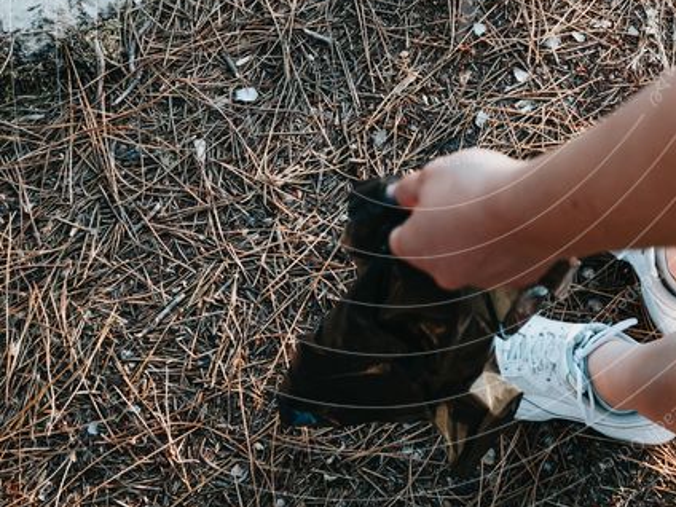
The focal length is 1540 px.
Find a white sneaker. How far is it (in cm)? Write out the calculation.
Location: (568, 378)
Edge pixels: (501, 337), (662, 444)
Size in the image = sqrt((662 - 501)^2 + (444 - 337)^2) = 193 px
Actual size ≈ 25.6 cm
Distance = focal length * actual size / size in the image = 1540 * 25.6 / 193 = 204.3 cm
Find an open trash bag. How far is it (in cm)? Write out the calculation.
Location: (410, 343)
Edge pixels: (327, 314), (518, 391)
Size in the image = sqrt((518 - 327)^2 + (391 - 314)^2) = 206 px
Actual size ≈ 27.2 cm
Distance = focal length * actual size / size in the image = 1540 * 27.2 / 206 = 203.3 cm
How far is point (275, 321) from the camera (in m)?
2.090
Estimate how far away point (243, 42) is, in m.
2.214
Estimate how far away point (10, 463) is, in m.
1.986
